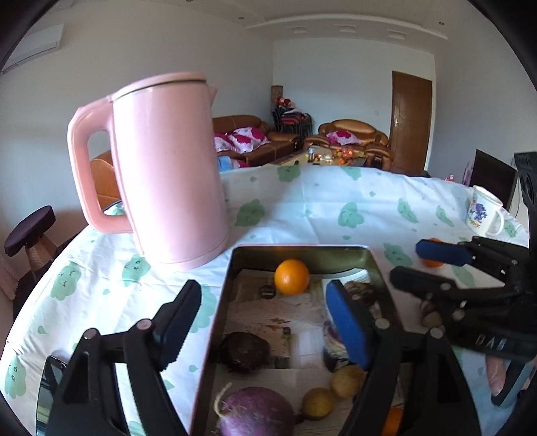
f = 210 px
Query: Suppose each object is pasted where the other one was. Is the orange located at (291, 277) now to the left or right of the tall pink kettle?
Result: Left.
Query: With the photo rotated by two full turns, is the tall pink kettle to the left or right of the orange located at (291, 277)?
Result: Left.
